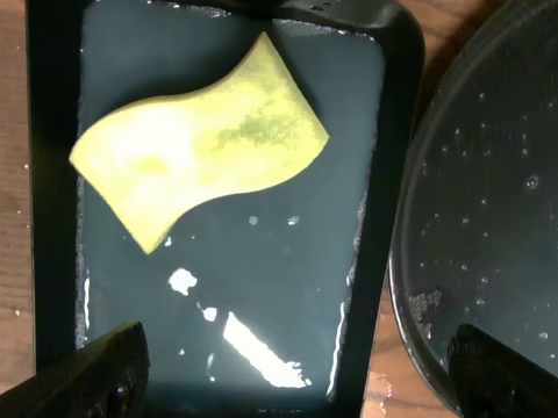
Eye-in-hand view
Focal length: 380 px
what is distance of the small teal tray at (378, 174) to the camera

About 23 centimeters.

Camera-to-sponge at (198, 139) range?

About 20 centimeters.

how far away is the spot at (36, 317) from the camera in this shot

About 20 centimeters.

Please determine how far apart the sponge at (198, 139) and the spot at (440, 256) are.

About 17 centimeters.

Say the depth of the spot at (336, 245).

About 24 centimeters.

